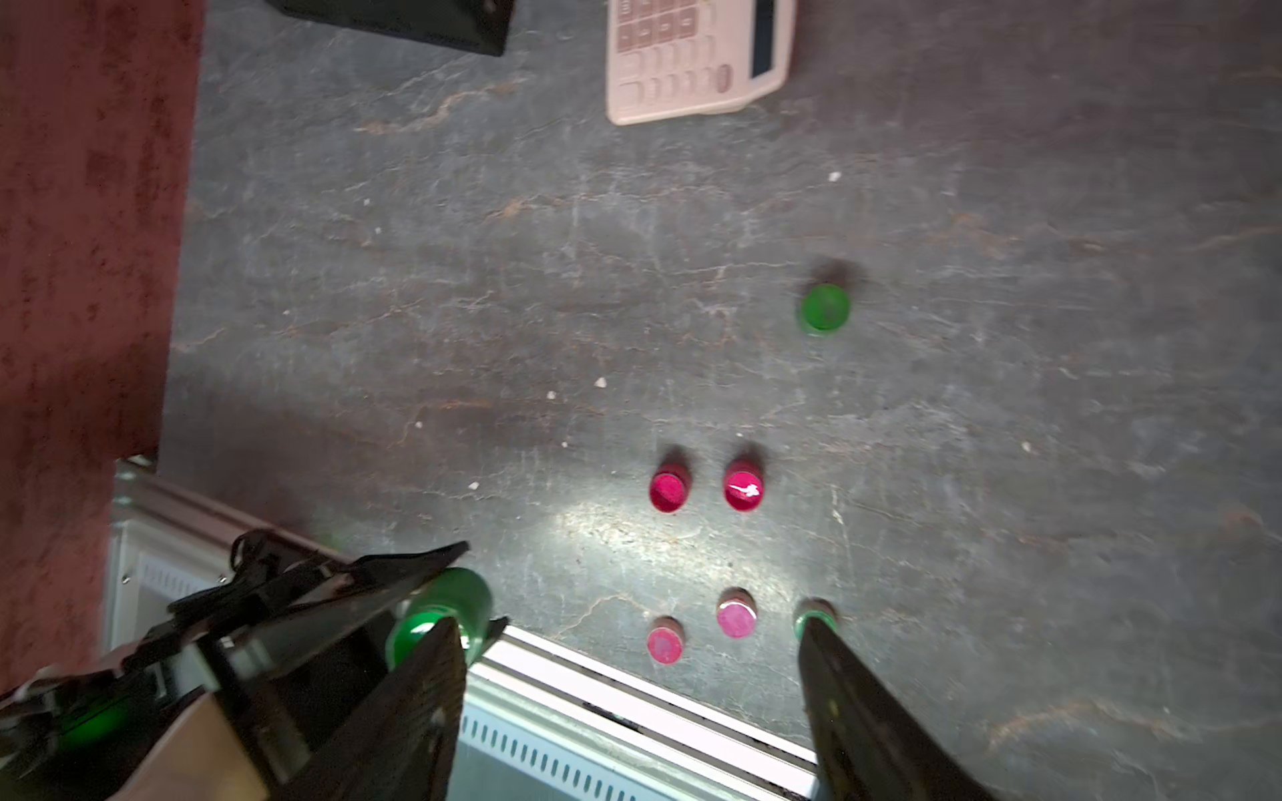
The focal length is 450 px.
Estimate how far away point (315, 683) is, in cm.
19.0
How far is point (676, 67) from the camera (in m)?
0.35
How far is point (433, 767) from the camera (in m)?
0.08
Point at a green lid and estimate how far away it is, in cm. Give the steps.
Pixel: (825, 307)
Endpoints: (824, 284), (824, 334)
Span in pixels = 334 - 284 = 50 px
Actual span: about 3.4 cm
Depth = focal length * actual span / span in pixels = 450 * 3.4 / 50 = 30.6 cm
